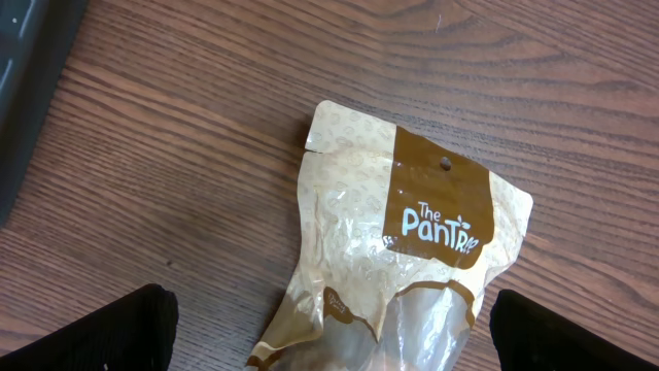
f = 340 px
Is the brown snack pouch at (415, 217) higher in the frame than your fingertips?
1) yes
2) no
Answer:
1
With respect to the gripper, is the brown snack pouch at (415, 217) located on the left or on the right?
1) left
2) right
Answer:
2
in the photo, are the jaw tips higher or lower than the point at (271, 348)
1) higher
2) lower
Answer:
1
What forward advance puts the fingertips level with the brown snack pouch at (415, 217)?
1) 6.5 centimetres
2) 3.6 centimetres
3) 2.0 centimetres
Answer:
1
